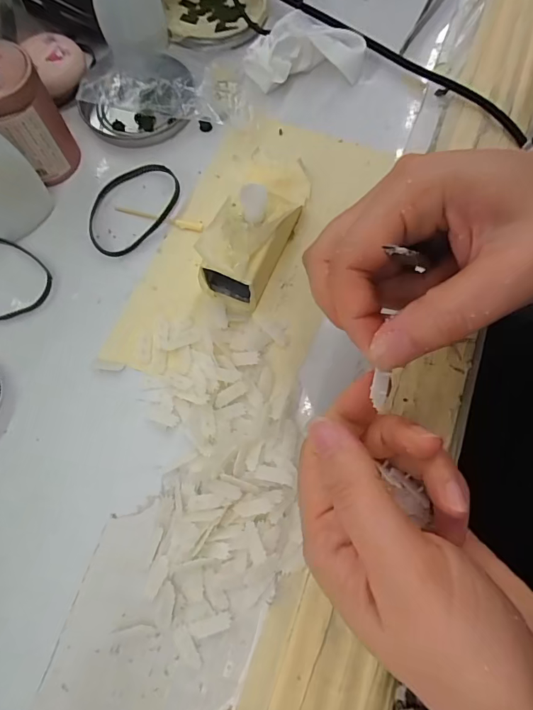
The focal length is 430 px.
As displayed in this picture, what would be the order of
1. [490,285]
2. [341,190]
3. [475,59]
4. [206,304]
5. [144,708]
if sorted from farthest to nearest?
1. [475,59]
2. [341,190]
3. [206,304]
4. [144,708]
5. [490,285]

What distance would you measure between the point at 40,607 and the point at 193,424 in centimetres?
11.0

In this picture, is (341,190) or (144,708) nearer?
(144,708)

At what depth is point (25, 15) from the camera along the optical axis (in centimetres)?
32.0

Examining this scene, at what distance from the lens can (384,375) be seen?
0.162 meters

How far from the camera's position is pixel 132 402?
23.5 cm

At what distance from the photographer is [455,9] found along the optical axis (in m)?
0.331

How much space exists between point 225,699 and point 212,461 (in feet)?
0.336

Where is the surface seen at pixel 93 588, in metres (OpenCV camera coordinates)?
(-0.082, 0.112, 0.206)

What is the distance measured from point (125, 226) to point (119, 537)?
0.599ft

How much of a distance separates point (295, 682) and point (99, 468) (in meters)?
0.135

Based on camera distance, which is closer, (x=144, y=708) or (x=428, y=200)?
(x=428, y=200)

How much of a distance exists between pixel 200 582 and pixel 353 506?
10.5 centimetres

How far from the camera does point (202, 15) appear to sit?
0.333m

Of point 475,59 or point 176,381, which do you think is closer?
point 176,381

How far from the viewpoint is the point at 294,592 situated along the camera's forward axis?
0.200 metres

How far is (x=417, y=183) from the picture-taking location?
14.9cm

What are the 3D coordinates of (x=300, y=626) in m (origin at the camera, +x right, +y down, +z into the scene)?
(0.015, 0.122, 0.194)

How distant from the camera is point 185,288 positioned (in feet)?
0.842

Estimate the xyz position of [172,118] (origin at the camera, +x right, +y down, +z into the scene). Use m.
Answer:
(-0.063, -0.159, 0.289)

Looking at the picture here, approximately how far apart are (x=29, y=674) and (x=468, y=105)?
0.410 metres

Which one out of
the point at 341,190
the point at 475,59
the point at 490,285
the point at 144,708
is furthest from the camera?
the point at 475,59

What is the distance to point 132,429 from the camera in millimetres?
231
